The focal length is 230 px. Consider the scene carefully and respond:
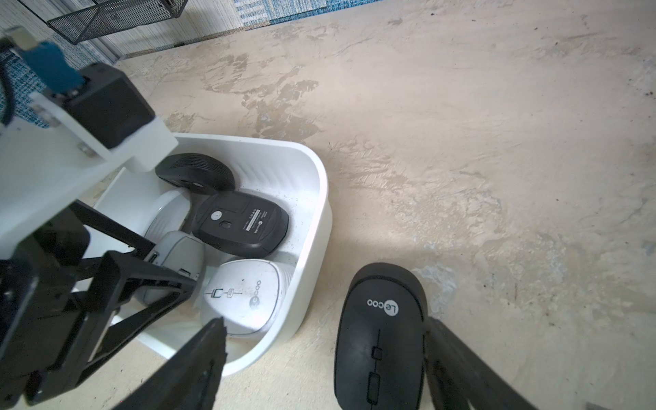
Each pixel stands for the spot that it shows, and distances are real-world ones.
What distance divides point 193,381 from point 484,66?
35.9 cm

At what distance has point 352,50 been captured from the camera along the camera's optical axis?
0.352m

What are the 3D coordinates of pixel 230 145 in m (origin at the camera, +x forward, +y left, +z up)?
(0.233, 0.094, 0.054)

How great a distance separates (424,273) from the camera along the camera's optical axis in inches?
7.40

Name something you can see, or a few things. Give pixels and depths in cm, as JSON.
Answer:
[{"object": "table", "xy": [461, 142], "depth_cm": 23.1}, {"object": "black mouse", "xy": [380, 337], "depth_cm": 15.0}]

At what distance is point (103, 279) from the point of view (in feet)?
0.429

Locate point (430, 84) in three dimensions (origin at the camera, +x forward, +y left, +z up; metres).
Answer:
(0.277, -0.128, 0.133)

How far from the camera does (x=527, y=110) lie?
0.226 m

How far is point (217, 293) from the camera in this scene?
0.202 m

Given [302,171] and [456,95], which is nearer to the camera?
[302,171]

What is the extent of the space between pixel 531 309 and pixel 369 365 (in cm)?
11.9

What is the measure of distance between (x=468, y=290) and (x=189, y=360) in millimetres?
183

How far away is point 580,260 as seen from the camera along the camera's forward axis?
0.537 feet

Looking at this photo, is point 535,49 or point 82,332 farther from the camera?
point 535,49

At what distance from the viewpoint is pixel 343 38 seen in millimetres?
372

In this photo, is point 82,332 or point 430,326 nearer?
point 430,326

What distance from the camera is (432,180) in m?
0.222

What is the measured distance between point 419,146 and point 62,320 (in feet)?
0.941
